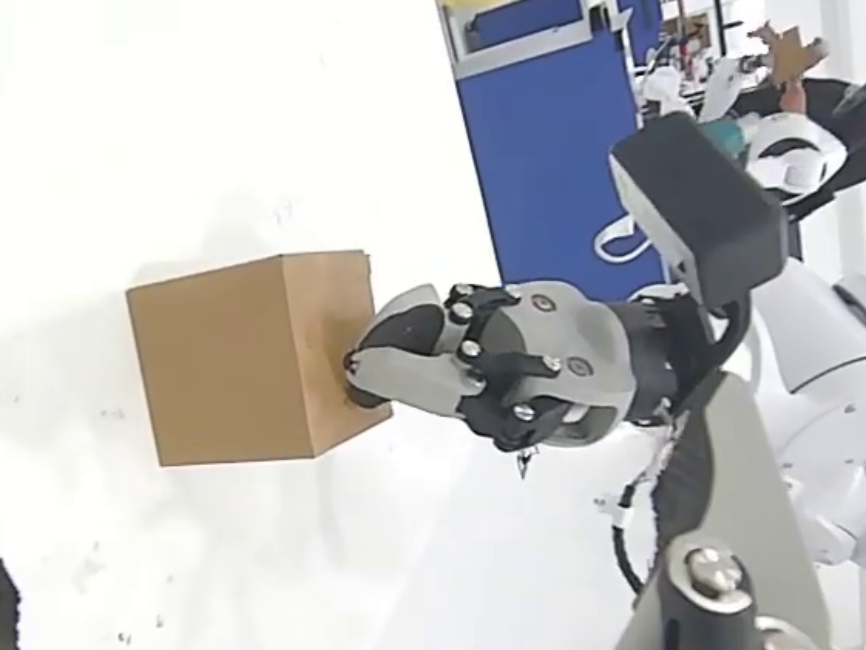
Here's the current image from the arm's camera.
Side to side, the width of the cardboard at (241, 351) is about 0.09 meters.
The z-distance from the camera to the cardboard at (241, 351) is 0.30 meters.
